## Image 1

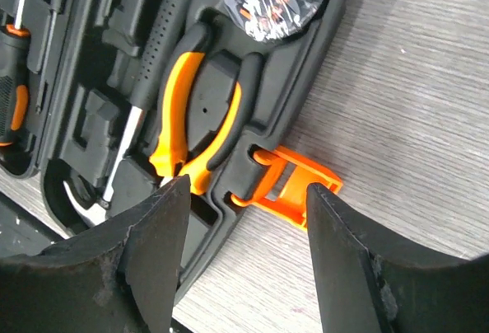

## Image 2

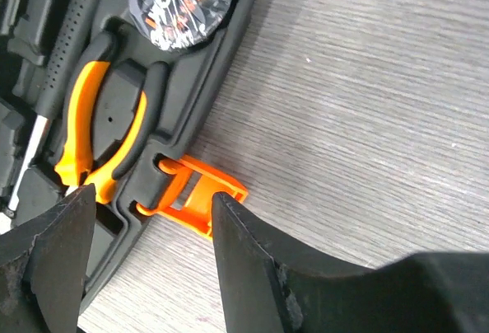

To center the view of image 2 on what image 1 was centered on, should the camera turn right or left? left
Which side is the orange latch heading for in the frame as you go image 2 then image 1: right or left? right
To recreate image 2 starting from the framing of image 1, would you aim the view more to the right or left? right
